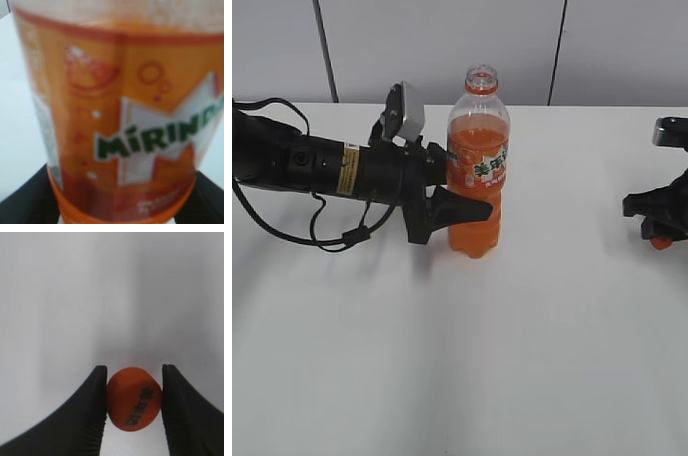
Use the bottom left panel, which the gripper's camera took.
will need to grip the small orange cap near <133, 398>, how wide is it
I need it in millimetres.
I'd put it at 25 mm.
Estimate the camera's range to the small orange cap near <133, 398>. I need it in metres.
The small orange cap near <133, 398> sits about 0.102 m away.
